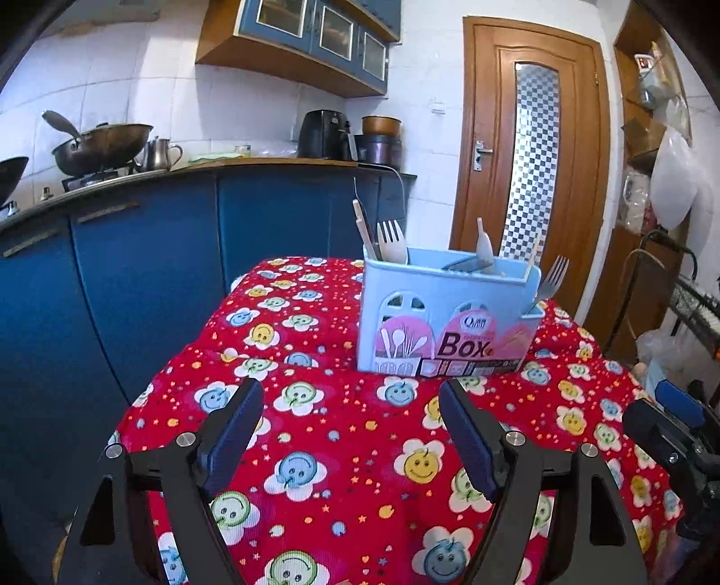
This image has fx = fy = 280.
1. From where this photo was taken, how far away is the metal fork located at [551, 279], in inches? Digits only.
9.8
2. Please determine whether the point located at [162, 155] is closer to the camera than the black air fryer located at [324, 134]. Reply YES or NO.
YES.
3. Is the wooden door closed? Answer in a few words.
Yes, it's closed.
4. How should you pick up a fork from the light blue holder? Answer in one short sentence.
Grip it gently below the prongs and lift it straight out without tipping the holder.
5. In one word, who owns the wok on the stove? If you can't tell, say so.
Unknown.
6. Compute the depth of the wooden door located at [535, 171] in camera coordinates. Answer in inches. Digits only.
44.1
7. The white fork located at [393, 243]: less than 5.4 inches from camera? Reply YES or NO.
NO.
